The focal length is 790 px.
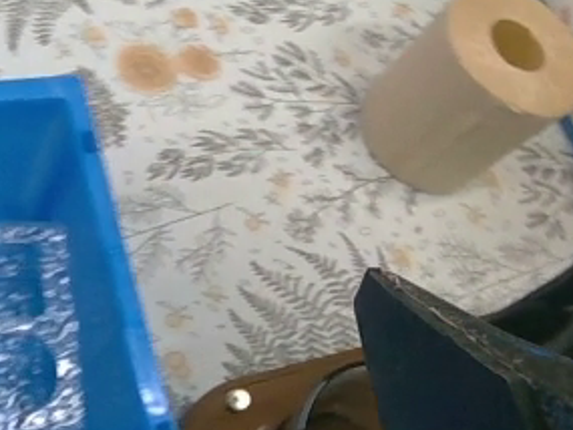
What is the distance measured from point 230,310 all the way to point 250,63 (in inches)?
7.45

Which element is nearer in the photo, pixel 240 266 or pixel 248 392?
pixel 248 392

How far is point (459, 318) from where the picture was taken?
0.396 ft

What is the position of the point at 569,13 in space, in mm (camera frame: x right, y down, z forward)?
(217, -158, 660)

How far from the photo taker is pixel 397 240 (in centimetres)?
55.8

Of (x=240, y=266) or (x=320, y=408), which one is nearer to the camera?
(x=320, y=408)

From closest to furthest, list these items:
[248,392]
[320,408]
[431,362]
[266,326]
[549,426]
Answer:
[549,426], [431,362], [320,408], [248,392], [266,326]

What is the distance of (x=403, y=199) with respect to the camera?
57.6cm

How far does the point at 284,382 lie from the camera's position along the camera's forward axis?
441 millimetres

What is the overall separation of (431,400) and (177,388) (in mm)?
337

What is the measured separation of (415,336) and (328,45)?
0.505m

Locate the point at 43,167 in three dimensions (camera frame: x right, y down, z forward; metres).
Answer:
(-0.125, -0.024, 0.393)

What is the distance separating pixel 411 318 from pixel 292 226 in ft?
1.293

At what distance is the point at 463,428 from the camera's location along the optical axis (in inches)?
4.38

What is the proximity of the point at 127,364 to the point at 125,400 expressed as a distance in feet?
0.059

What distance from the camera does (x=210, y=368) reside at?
1.491 ft

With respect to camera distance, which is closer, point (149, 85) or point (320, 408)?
point (320, 408)

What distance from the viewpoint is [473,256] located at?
0.582m

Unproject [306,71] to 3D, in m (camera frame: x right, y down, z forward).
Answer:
(0.013, -0.105, 0.589)

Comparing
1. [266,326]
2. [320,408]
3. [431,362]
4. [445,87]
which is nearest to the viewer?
[431,362]

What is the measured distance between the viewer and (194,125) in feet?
1.713

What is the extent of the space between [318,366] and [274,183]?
0.435 feet

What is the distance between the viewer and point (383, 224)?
1.833 ft
